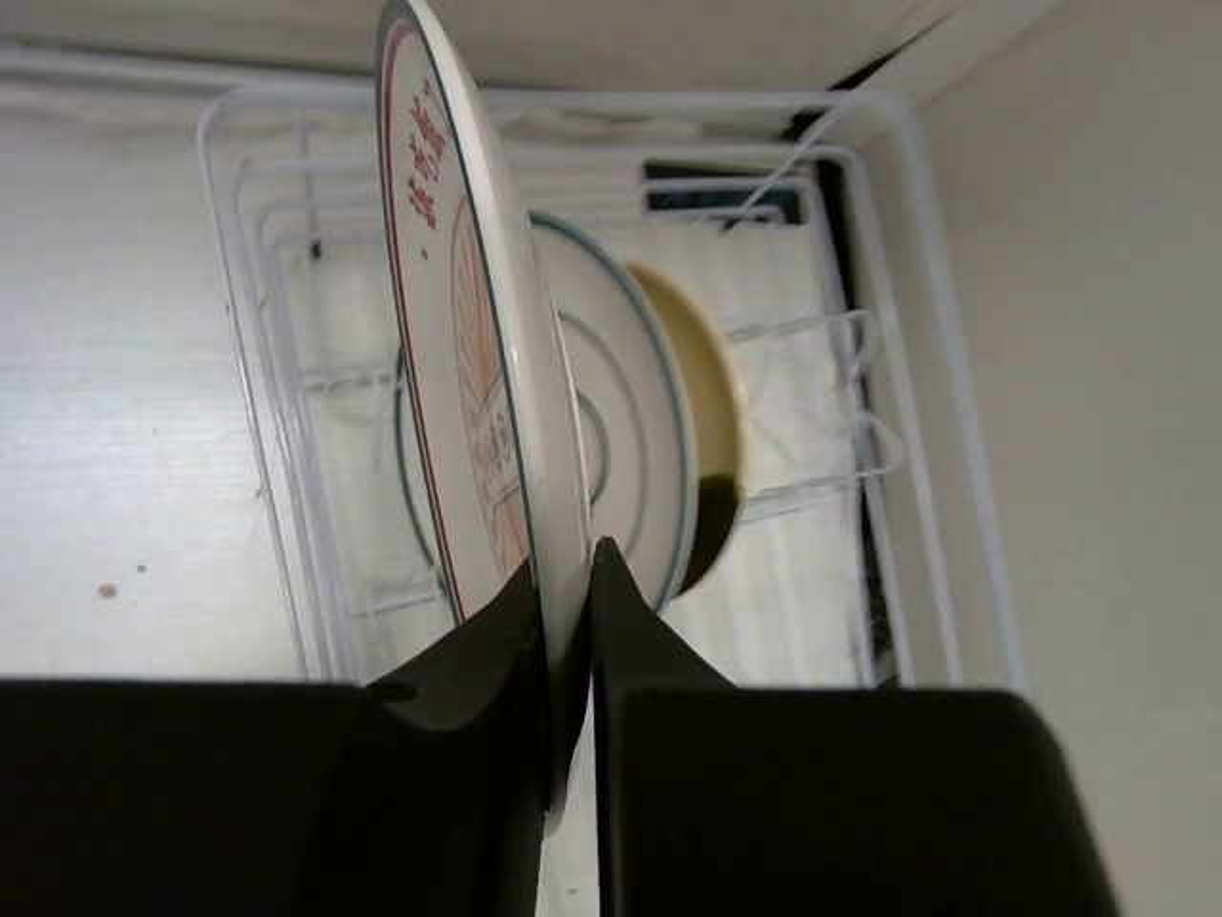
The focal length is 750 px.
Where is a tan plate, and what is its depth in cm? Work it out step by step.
Position in the image: (715, 386)
Endpoints: (678, 287), (723, 550)
Size in pixels = sqrt((723 - 678)^2 + (550 - 287)^2) = 267 px
Actual size: about 10.1 cm
Depth = focal length * actual size / size in pixels = 750 * 10.1 / 267 = 28.4 cm
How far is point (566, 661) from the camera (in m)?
0.111
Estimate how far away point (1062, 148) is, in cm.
36.7
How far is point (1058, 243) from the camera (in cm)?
37.4
